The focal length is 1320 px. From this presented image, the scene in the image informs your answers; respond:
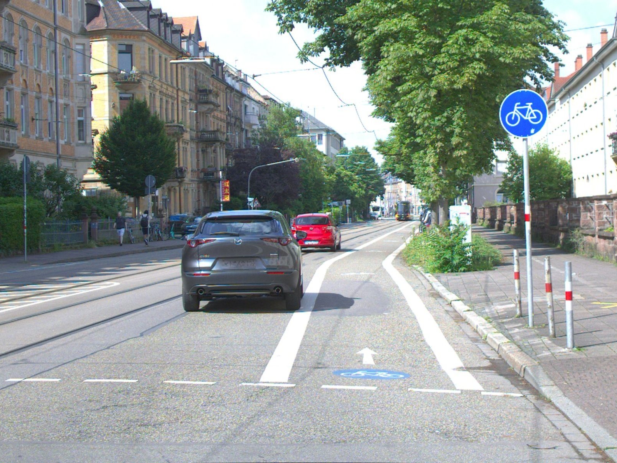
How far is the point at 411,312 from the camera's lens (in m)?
19.7

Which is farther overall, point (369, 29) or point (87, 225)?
point (87, 225)

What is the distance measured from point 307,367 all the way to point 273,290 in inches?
247

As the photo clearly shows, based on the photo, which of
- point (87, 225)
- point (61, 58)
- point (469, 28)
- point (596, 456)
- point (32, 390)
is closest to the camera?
point (596, 456)

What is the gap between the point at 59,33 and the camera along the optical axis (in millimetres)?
75422

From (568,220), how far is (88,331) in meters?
33.8

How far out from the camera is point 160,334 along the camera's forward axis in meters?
16.4

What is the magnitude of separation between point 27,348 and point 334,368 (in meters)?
4.12

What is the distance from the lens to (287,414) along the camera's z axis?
32.6 ft

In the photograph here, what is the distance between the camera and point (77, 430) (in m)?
9.08

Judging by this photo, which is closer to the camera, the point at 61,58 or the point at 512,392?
the point at 512,392

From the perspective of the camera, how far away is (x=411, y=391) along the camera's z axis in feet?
37.0

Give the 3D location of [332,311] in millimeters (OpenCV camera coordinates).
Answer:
(345, 1165, 19377)

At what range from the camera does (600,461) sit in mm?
8402

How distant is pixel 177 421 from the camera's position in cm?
958

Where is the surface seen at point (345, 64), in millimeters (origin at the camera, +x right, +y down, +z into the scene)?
(1453, -6495, 51732)

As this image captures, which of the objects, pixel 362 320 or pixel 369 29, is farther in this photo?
pixel 369 29

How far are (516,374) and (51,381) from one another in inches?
174

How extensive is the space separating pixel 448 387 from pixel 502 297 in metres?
10.3

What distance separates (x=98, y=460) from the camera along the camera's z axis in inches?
314

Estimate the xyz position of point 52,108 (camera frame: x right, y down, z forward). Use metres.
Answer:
(-14.43, -6.89, 74.41)

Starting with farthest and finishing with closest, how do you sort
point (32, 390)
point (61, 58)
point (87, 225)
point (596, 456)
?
1. point (61, 58)
2. point (87, 225)
3. point (32, 390)
4. point (596, 456)

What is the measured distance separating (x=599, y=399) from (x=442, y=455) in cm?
282
